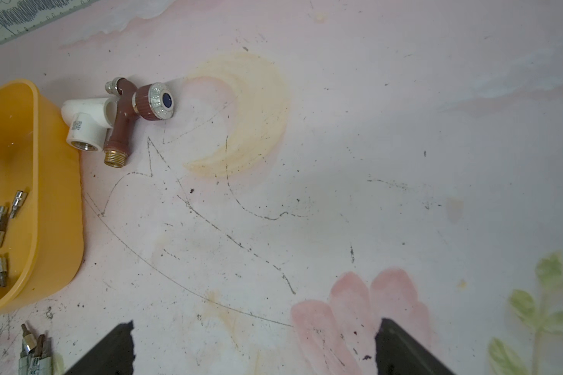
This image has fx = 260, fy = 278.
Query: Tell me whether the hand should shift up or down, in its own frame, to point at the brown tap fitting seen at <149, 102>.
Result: Up
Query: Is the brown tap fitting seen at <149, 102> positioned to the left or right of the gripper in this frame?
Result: Left
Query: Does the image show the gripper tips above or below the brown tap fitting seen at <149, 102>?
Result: Below
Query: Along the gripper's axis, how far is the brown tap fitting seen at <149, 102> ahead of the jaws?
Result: About 0.226 m
